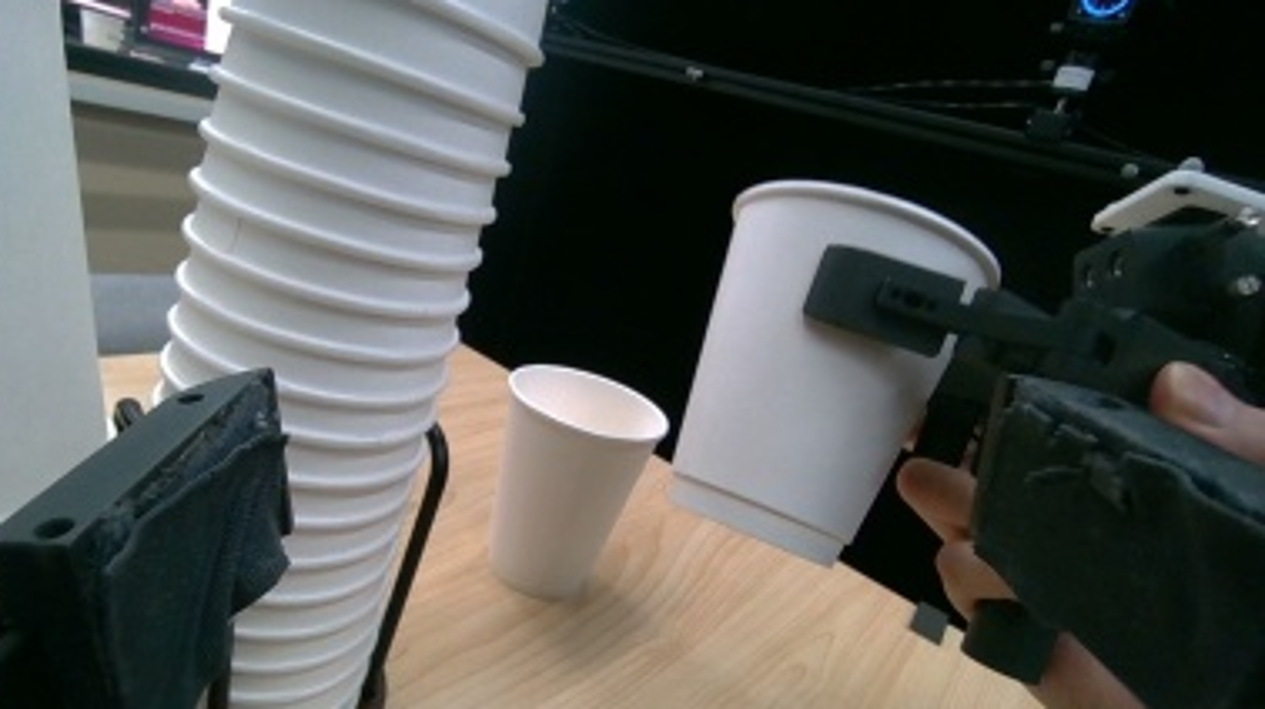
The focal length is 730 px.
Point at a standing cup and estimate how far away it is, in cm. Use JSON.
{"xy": [567, 476], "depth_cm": 36.8}
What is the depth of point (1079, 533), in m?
0.078
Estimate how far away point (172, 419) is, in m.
0.079
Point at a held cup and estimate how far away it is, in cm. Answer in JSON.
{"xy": [824, 379], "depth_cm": 22.3}
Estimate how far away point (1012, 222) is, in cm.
104.3
